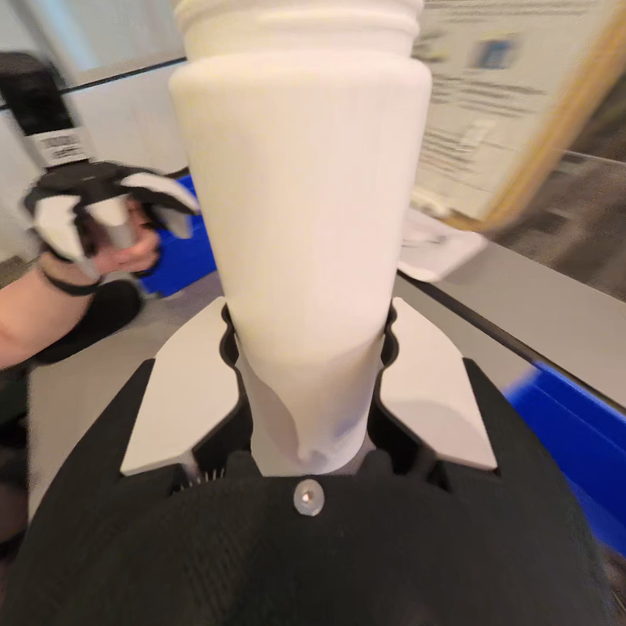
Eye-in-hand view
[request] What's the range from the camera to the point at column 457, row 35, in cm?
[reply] Somewhere near 27.5 centimeters.
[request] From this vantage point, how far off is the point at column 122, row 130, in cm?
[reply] The camera is 219.9 centimeters from the point at column 122, row 130.
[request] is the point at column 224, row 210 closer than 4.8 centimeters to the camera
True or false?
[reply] false
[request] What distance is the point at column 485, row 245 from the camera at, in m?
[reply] Maybe 0.476 meters.
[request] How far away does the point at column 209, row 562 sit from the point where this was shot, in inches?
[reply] 1.7 inches.
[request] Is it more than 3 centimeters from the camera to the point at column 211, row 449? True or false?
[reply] true
